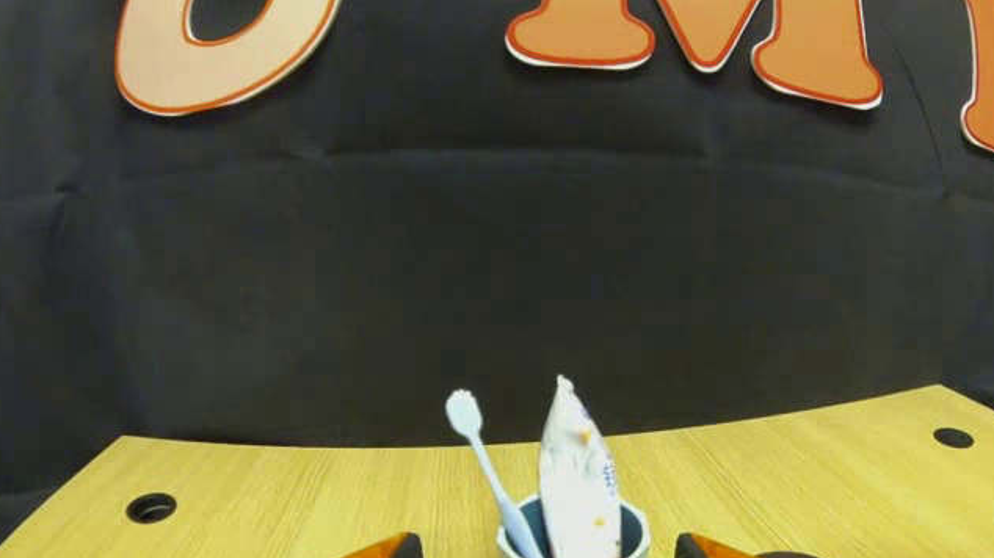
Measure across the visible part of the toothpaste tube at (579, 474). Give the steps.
Actual span: about 3.6 cm
Endpoints: (538, 481), (614, 469)
Span in pixels = sqrt((614 - 538)^2 + (481 - 469)^2) = 77 px
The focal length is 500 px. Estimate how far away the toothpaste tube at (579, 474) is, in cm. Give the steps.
Depth = focal length * actual span / span in pixels = 500 * 3.6 / 77 = 23.4 cm
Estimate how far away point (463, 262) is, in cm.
43.2
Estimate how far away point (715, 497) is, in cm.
41.8
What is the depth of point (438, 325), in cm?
45.5
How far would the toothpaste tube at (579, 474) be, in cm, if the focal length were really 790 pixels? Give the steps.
Depth = focal length * actual span / span in pixels = 790 * 3.6 / 77 = 36.9 cm
